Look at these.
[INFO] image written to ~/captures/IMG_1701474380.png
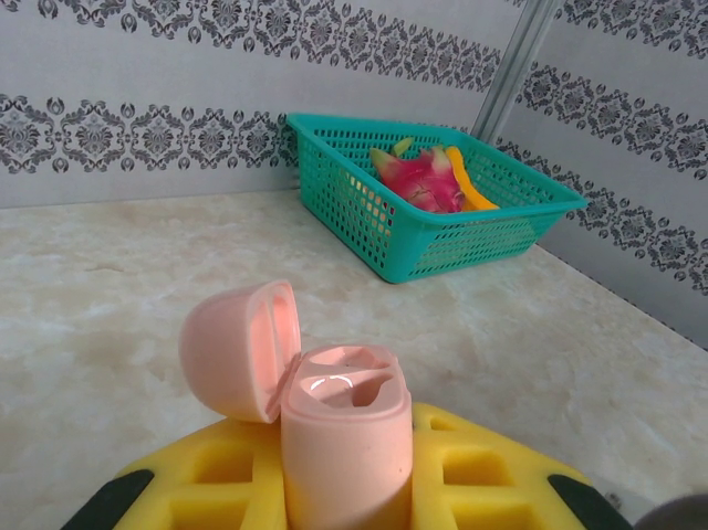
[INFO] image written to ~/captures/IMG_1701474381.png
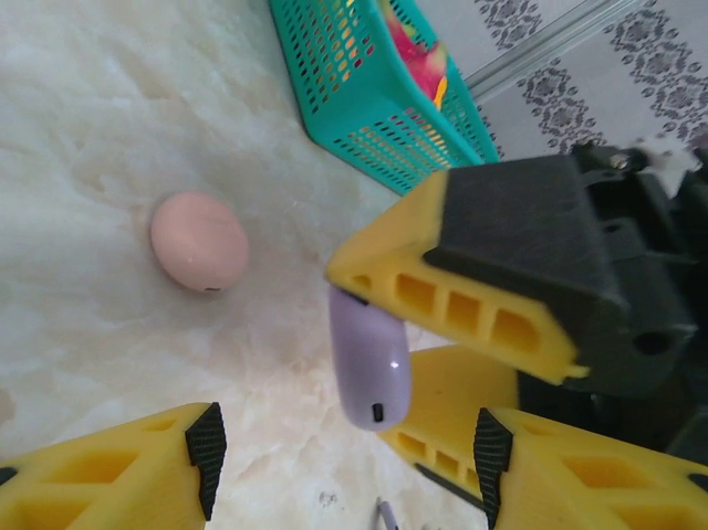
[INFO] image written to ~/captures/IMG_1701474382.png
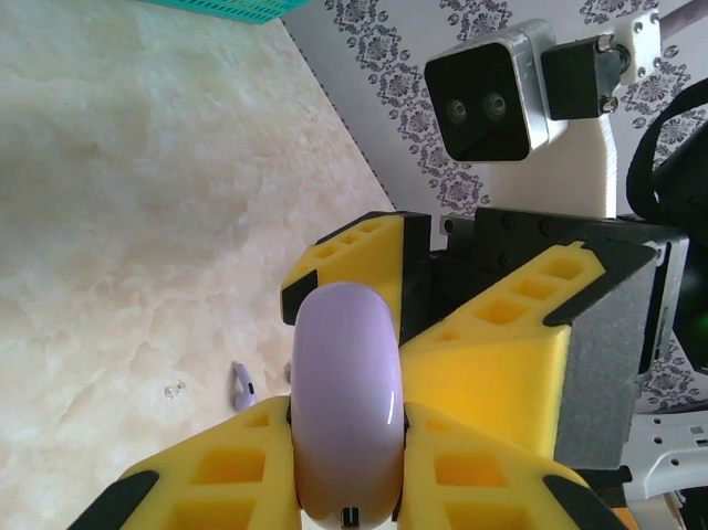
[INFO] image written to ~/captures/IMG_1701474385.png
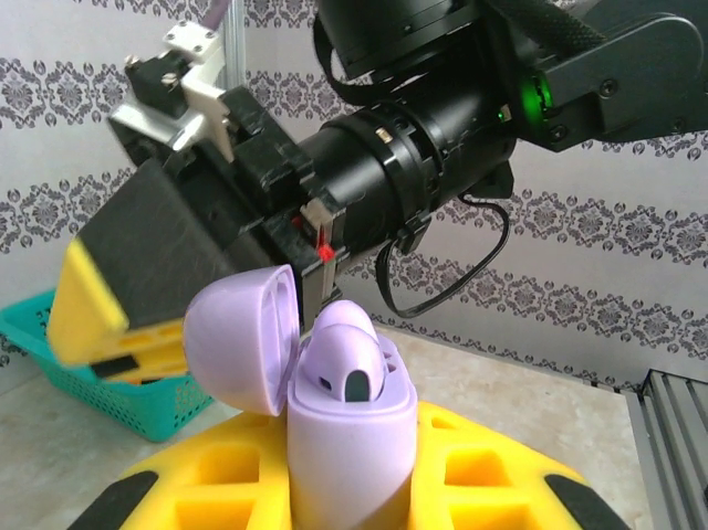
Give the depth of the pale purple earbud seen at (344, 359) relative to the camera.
6.3cm
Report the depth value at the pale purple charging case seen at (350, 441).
5.9cm
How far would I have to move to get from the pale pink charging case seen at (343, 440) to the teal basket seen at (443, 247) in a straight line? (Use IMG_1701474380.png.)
41.5cm
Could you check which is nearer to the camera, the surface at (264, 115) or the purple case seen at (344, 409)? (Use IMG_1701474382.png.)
the purple case seen at (344, 409)
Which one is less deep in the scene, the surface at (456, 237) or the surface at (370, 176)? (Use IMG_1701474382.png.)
the surface at (456, 237)
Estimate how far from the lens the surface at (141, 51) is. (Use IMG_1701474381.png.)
24.7cm
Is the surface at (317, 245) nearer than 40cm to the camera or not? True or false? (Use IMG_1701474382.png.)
true
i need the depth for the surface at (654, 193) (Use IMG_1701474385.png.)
55.6cm
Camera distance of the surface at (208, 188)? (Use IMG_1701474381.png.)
24.6cm
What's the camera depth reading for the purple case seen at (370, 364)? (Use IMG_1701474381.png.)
11.0cm
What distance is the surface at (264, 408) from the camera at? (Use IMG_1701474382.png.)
8.4cm
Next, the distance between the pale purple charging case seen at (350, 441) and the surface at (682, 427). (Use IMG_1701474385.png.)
65.4cm
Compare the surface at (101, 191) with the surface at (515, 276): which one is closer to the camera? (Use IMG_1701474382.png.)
the surface at (515, 276)
